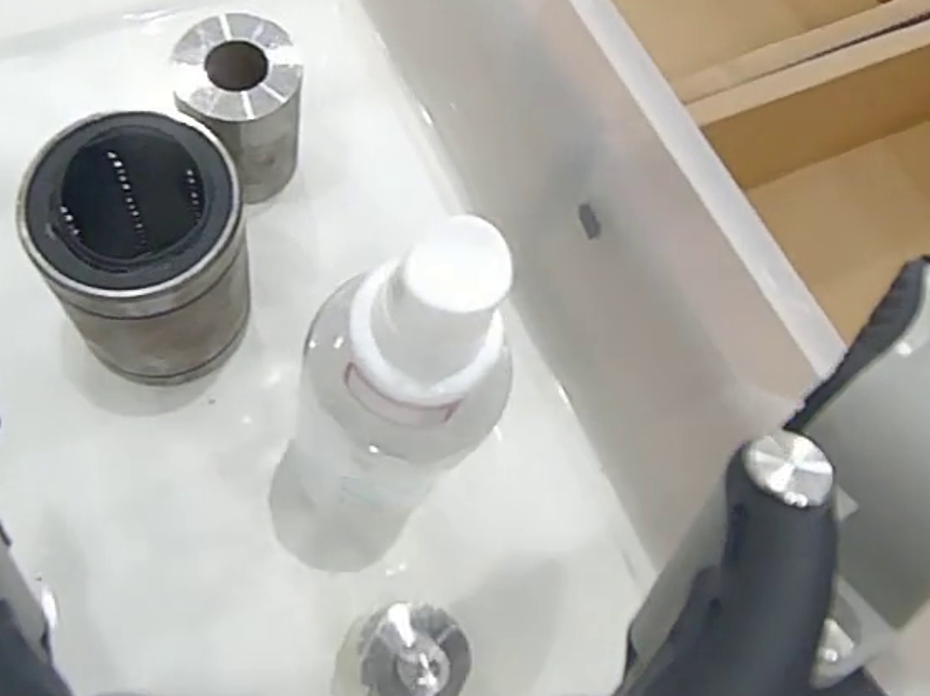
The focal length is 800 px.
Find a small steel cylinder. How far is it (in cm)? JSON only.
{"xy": [128, 214], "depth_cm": 21.4}
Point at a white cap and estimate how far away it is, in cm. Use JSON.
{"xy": [423, 330], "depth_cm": 10.9}
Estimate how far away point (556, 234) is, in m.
0.226
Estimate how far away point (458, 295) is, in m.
0.104
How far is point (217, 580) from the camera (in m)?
0.210
